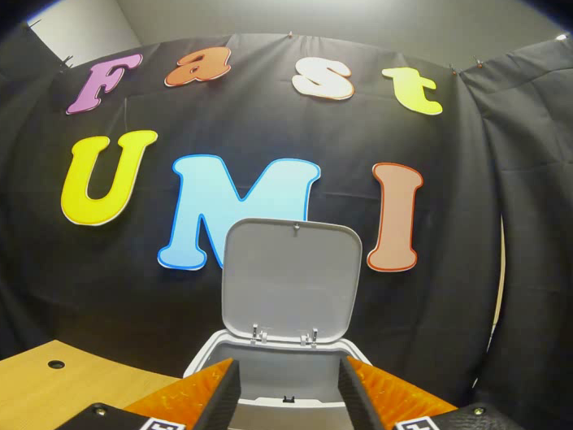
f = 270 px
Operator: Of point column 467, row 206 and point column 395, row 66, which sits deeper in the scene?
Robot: point column 395, row 66
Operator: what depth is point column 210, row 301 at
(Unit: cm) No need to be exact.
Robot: 54
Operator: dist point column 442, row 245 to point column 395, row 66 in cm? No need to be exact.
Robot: 74
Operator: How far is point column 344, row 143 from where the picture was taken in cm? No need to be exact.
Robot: 64
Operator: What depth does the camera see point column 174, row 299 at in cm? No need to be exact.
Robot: 54
